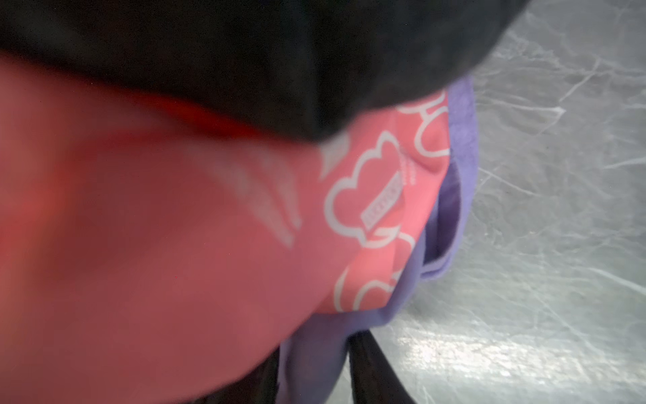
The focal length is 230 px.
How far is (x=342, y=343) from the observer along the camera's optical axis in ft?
0.254

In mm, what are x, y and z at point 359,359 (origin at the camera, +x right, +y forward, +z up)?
(13, 71, -47)

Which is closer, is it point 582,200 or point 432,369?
point 582,200

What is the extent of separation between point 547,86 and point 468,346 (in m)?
0.125

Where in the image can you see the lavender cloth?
(314, 349)

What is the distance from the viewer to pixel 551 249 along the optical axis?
10.5 cm

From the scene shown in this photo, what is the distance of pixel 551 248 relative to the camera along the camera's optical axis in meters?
0.105

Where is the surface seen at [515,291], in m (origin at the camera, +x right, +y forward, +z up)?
(0.098, 0.110, -0.042)

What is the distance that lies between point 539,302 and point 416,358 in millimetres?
66

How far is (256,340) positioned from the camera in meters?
0.042

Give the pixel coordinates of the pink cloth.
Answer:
(378, 196)

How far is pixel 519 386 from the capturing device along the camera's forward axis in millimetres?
110

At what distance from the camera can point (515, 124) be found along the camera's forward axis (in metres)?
0.110

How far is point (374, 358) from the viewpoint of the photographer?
0.067 metres

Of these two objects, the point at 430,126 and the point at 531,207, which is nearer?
the point at 430,126

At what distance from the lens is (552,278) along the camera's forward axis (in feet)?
0.346

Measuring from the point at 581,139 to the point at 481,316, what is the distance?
0.089 meters

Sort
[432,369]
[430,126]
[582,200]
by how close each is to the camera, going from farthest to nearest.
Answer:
[432,369]
[582,200]
[430,126]
